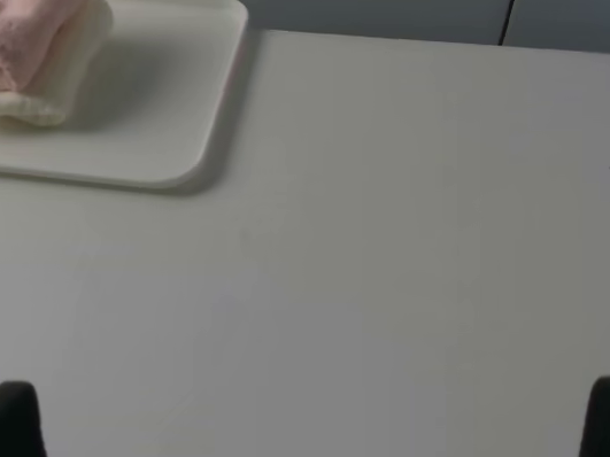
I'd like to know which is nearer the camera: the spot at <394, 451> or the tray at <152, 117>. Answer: I'd say the spot at <394, 451>.
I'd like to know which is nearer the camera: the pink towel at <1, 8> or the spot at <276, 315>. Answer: I'd say the spot at <276, 315>.
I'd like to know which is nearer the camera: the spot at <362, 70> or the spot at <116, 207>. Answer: I'd say the spot at <116, 207>.
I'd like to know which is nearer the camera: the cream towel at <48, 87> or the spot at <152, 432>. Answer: I'd say the spot at <152, 432>.
